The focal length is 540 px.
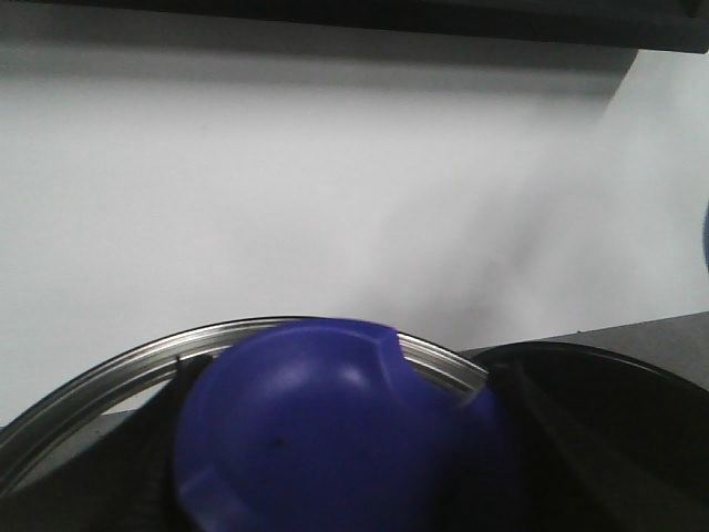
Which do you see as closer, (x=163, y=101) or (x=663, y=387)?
(x=663, y=387)

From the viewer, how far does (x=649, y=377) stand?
318 millimetres

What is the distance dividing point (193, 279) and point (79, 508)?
0.373 meters

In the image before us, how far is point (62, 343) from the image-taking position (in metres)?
0.406

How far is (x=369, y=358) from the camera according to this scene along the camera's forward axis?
0.112 m

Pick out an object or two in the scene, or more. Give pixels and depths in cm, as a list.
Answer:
- blue lid knob (334,426): 10.3 cm

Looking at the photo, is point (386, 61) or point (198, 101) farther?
point (386, 61)

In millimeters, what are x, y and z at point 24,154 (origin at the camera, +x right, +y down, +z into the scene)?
(-205, -55, 342)

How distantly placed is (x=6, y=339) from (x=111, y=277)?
0.272 ft

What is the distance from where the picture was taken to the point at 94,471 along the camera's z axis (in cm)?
6.8

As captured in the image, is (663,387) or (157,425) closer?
(157,425)

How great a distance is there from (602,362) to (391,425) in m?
0.263

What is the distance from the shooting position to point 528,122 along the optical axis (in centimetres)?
46.6

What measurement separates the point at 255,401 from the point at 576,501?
5.6cm

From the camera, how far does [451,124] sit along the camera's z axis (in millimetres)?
440

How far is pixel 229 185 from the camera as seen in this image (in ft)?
1.303

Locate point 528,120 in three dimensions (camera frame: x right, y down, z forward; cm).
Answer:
(14.7, -10.5, 46.4)

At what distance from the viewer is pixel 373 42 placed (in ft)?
1.267
